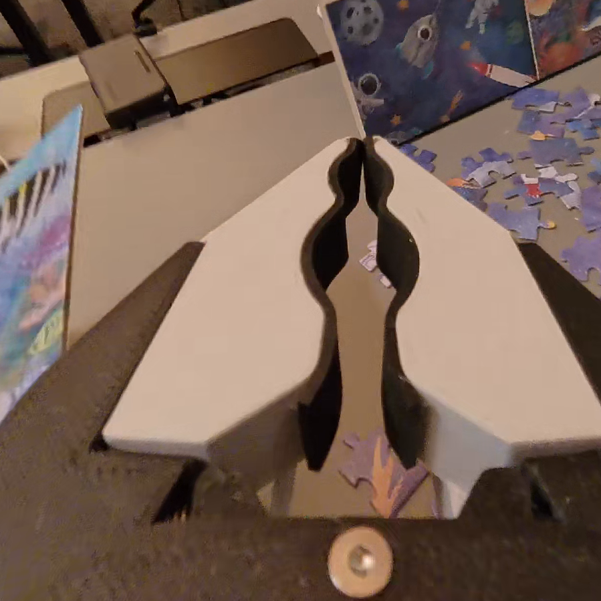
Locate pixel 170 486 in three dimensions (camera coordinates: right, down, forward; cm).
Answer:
(-1.4, 1.9, 6.7)

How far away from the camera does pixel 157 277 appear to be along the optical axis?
3.66 inches

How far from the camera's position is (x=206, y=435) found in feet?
0.234

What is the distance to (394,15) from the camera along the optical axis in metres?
0.326

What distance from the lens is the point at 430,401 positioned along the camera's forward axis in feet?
0.234

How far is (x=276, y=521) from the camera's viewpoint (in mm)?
57

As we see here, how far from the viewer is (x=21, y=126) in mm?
506

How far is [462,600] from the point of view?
2.06 inches

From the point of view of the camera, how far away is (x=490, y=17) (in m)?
0.344

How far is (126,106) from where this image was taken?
0.453 metres
